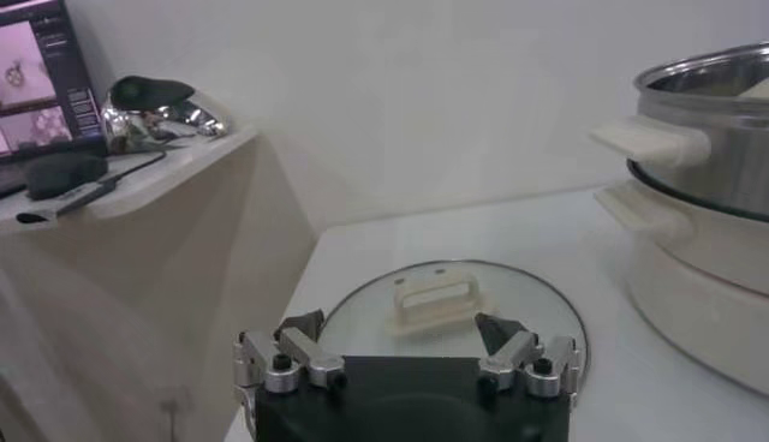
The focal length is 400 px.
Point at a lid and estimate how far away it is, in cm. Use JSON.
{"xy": [406, 316], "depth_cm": 40.4}
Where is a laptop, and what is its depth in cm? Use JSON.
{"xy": [49, 109], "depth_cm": 63.9}
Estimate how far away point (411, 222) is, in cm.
67.5
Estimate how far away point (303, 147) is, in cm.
67.1
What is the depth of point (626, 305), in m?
0.407
